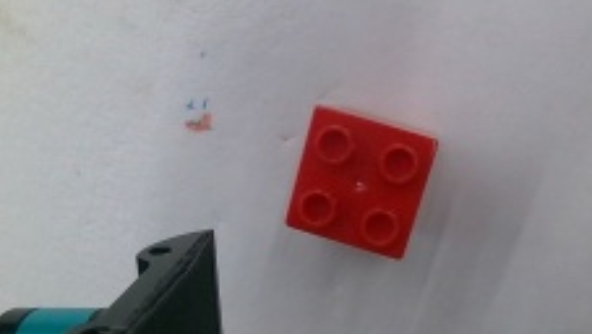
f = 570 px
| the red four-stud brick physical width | 0.03 m |
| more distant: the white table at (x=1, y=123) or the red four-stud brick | the white table |
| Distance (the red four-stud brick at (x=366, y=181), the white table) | 0.14 m |
